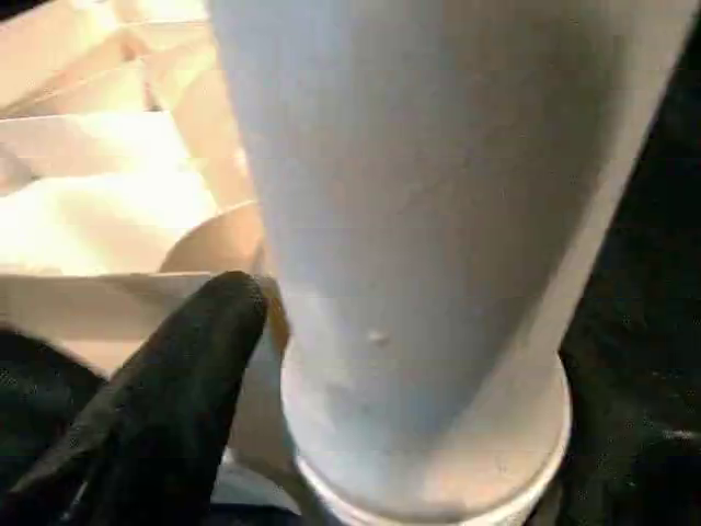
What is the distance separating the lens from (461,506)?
0.07 metres

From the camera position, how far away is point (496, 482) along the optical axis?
0.245 ft

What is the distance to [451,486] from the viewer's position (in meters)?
0.07

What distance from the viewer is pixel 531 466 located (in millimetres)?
75

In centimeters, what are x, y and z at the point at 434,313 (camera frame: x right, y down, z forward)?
(1.0, 0.6, 5.2)

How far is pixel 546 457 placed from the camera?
7.4 cm

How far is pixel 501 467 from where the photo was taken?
7.4 centimetres

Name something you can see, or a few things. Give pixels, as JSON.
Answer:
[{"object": "leg", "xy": [428, 219]}]

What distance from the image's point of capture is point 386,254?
1.87 inches

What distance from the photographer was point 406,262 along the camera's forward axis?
1.88 inches
